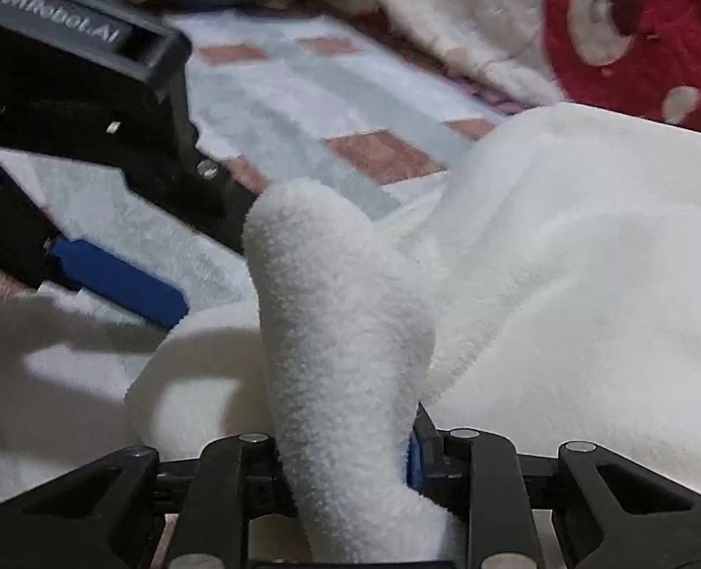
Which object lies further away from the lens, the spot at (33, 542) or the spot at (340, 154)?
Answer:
spot at (340, 154)
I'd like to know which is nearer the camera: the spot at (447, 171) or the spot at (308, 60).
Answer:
spot at (447, 171)
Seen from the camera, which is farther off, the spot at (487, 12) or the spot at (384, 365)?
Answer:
spot at (487, 12)
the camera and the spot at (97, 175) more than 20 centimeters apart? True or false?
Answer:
True
